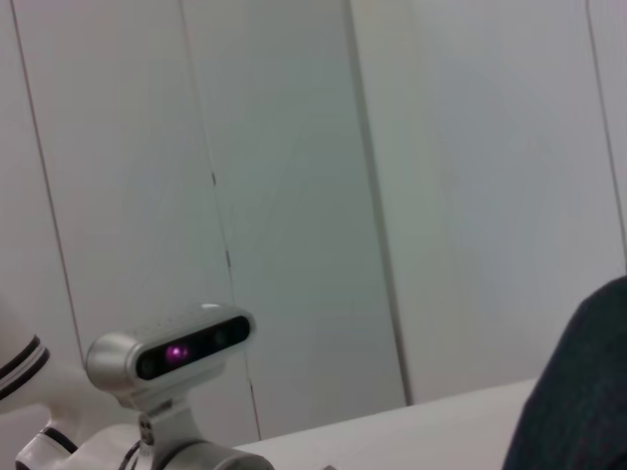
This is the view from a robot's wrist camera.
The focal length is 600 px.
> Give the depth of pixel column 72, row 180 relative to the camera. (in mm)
1333 millimetres.
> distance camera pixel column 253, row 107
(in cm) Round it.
133 centimetres.
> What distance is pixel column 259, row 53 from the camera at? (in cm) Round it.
132 centimetres.
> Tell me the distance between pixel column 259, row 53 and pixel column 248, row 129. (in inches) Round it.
7 inches.
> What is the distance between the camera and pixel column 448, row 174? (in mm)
941 millimetres.
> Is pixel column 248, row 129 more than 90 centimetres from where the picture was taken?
Yes.
